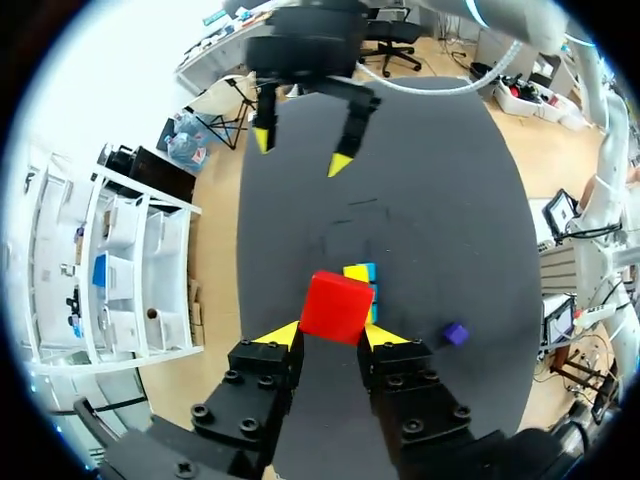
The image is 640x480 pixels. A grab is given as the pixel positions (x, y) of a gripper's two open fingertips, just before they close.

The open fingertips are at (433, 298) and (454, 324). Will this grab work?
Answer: No

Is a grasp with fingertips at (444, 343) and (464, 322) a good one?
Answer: Yes

